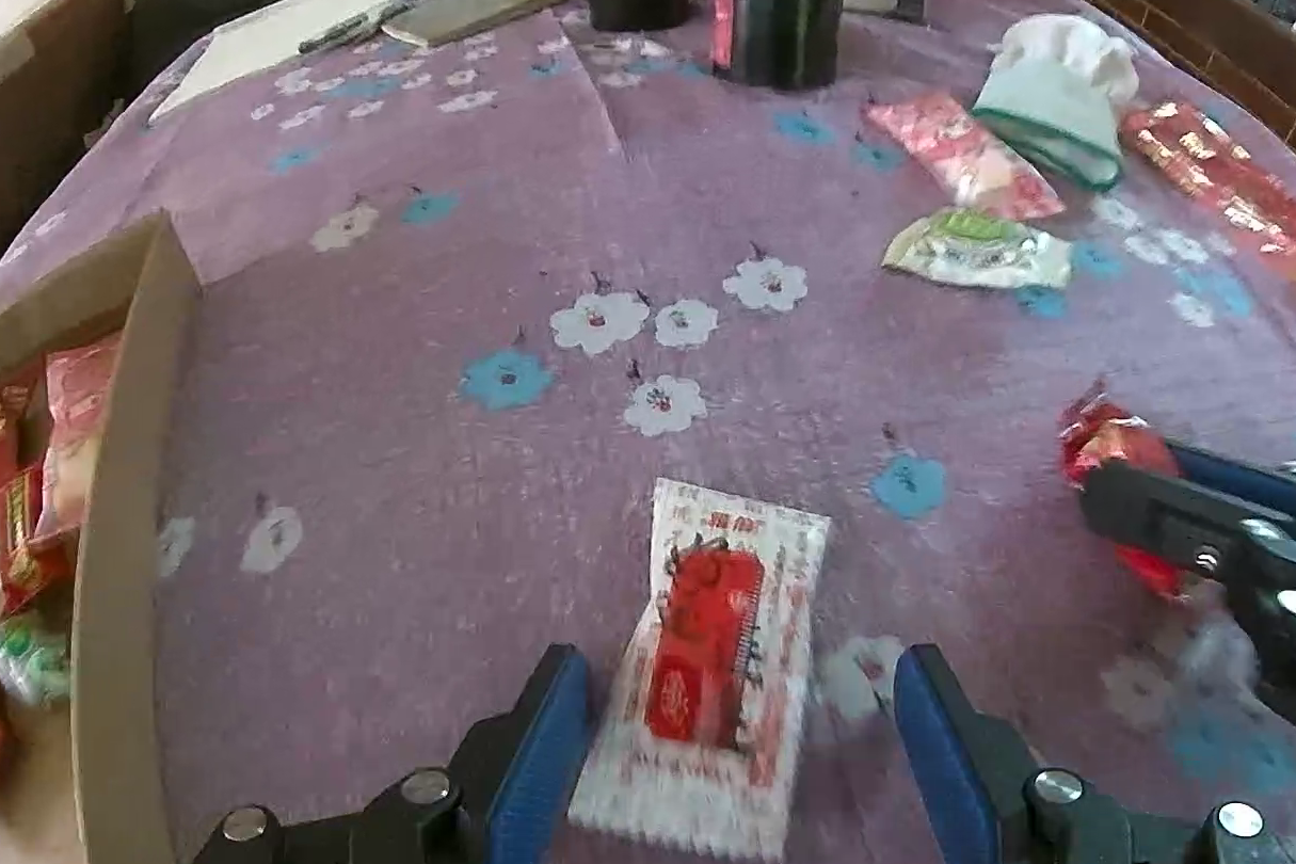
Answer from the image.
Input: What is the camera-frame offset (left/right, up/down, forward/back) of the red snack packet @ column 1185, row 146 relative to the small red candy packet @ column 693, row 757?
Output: 261 millimetres to the right; 246 millimetres up; 156 millimetres forward
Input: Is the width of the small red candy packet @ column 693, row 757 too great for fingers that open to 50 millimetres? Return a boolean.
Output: false
